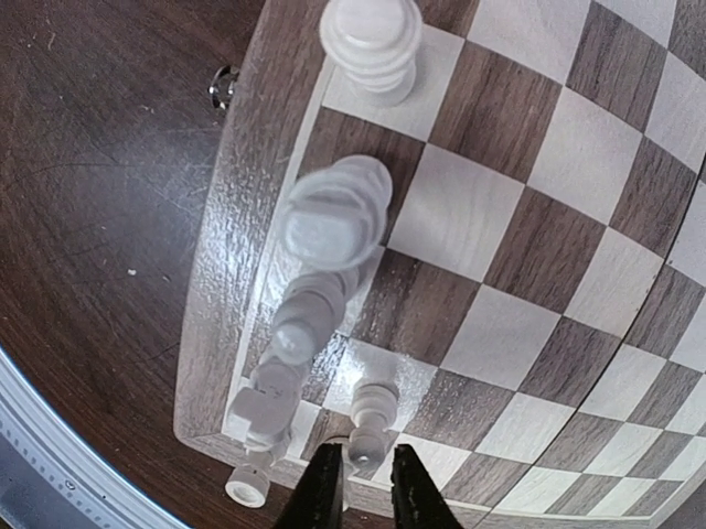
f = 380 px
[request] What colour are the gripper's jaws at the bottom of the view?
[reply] Black
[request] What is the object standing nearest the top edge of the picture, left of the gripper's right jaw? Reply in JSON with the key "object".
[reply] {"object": "white chess piece"}
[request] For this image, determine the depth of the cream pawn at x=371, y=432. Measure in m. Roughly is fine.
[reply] The range from the camera to the cream pawn at x=371, y=432 is 0.10 metres.
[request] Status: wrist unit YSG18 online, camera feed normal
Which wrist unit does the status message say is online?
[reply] YSG18
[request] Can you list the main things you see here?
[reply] Chessboard, white chess pieces, dark gripper jaws, brown tabletop
